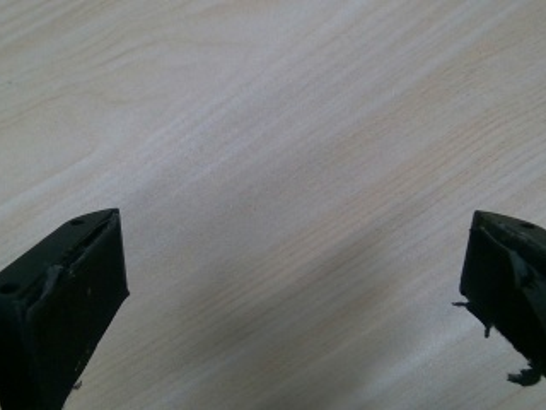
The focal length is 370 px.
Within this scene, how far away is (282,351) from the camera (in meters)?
0.123

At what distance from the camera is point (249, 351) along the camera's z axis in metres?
0.123

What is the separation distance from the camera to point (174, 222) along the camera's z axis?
5.16 inches

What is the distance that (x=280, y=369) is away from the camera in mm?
122

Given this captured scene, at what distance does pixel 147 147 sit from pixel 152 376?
0.080 m

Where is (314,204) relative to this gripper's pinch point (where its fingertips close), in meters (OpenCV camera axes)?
(0.009, -0.008, 0.019)

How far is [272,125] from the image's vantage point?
0.139m

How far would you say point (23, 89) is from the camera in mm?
141

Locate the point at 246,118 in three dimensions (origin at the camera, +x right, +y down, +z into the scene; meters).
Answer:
(-0.010, -0.032, 0.139)

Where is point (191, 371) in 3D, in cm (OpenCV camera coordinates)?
(-2.7, 5.5, 12.1)

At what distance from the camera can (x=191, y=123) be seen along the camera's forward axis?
0.454ft

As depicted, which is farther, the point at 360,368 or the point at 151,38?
the point at 151,38

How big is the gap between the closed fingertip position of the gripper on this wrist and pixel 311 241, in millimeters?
19

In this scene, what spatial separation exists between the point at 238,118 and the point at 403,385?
0.108 m

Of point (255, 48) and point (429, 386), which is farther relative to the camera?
point (255, 48)

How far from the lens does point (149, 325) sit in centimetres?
12.4

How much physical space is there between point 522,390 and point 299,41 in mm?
144

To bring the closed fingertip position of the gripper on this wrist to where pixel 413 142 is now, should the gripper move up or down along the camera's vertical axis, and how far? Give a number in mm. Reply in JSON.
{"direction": "up", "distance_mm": 30}

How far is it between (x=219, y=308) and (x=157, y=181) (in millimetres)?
50

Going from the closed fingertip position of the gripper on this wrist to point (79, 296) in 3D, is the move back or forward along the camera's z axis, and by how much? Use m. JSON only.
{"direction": "back", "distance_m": 0.042}

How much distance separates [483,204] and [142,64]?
0.138 metres

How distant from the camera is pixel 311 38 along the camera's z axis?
0.146 metres

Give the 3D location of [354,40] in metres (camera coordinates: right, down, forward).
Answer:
(0.032, -0.065, 0.146)

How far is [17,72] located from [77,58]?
0.080 feet

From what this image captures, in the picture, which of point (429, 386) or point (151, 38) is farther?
point (151, 38)
